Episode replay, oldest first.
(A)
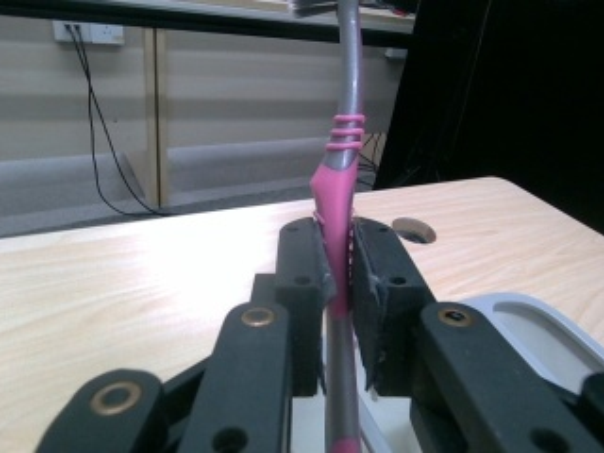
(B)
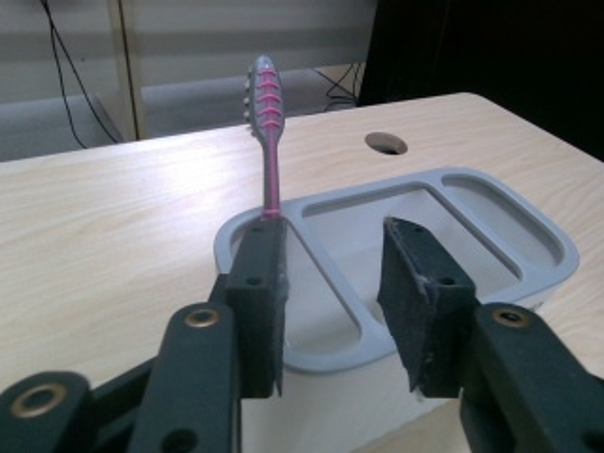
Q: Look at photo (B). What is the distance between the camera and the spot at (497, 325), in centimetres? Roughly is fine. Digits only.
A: 7
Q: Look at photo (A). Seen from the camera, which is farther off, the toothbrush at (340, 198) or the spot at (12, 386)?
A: spot at (12, 386)
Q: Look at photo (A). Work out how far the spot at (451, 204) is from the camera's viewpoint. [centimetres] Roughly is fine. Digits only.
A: 52
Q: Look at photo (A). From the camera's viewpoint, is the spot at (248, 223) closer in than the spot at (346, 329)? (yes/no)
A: no
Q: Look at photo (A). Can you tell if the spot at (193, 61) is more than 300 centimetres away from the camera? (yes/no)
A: no
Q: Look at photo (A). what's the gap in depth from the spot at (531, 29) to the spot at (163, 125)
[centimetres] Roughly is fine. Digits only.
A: 23
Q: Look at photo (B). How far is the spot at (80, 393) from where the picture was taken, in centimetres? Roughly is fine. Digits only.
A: 5
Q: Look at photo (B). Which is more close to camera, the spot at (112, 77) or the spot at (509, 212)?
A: spot at (509, 212)
